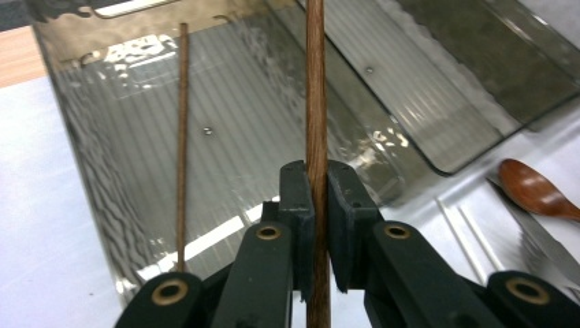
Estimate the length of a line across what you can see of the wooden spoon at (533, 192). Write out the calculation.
True size ≈ 6.8 cm
Opposite edges: (499, 167), (567, 218)
Apparent size = √((567 - 499)² + (218 - 167)²) = 85 px
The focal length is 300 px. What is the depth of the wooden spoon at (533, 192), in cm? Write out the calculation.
Depth = focal length · true size / apparent size = 300 · 6.8 / 85 = 24.0 cm
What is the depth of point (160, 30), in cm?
29.2
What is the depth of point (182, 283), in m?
0.058
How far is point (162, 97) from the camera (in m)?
0.265
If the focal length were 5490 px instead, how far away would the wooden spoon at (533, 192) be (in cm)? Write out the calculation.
Depth = focal length · true size / apparent size = 5490 · 6.8 / 85 = 439.2 cm
